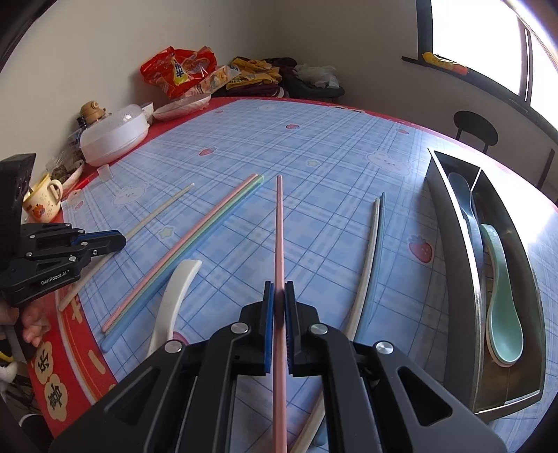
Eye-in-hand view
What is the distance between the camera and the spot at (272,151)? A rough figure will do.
Depth: 29 centimeters.

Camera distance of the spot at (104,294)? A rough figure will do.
15 centimeters from the camera.

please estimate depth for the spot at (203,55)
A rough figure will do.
The camera is 56 centimeters from the spot at (203,55).

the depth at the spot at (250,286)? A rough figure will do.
Somewhere near 15 centimeters.

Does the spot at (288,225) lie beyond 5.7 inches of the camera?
Yes.

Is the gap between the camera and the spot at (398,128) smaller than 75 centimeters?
Yes.

